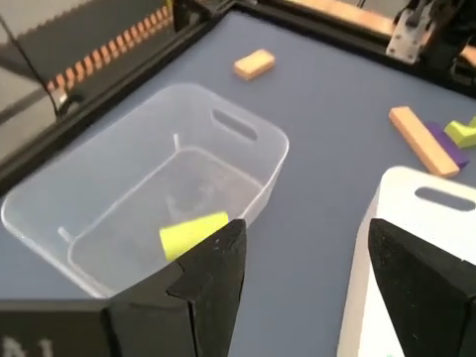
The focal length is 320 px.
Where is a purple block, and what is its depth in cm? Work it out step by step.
Position in the image: (452, 150)
Endpoints: (429, 122), (465, 164)
Size in the image = sqrt((465 - 429)^2 + (164 - 122)^2) = 55 px
Actual size ≈ 7.6 cm
Depth = focal length * actual size / size in the image = 320 * 7.6 / 55 = 44.2 cm
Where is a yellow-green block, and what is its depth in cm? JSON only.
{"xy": [470, 134], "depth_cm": 42.1}
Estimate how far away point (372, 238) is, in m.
0.10
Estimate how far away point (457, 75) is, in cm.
51.6
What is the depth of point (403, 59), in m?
0.53
